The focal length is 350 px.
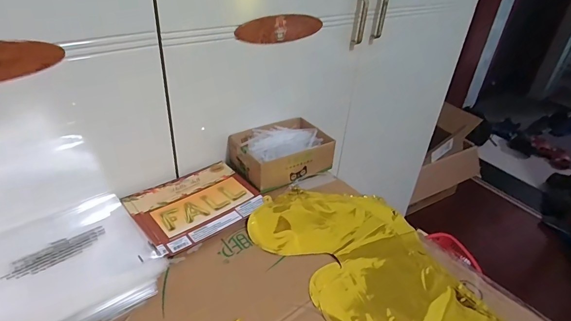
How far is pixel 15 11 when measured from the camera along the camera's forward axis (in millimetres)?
637

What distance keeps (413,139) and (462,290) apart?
31.69 inches

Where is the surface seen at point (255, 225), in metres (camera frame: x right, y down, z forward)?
(-0.052, 0.110, 0.593)

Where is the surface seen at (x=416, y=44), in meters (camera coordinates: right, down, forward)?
(0.425, -0.378, 1.131)

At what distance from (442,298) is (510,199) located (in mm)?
1980

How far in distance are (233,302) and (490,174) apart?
7.652 feet

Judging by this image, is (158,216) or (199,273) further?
(158,216)

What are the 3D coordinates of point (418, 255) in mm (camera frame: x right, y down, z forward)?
(214, 152, 567)

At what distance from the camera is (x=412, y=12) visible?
112.2 cm

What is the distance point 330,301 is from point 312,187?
25.7 centimetres

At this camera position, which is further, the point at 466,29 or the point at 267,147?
the point at 466,29

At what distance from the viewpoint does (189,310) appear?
0.468 meters

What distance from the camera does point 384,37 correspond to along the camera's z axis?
46.49 inches

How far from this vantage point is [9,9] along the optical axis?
63.2cm

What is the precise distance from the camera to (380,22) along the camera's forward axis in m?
0.800

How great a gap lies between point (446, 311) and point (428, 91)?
84.6cm

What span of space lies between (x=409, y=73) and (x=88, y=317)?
3.556 ft

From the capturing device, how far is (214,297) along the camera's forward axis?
19.06 inches

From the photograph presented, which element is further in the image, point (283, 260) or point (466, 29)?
point (466, 29)

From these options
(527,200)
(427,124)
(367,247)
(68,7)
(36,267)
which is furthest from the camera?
(527,200)

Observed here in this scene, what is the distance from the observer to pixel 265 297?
48.8 centimetres

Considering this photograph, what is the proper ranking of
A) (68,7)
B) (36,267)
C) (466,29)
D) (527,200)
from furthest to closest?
1. (527,200)
2. (466,29)
3. (68,7)
4. (36,267)

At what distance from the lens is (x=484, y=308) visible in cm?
50.7
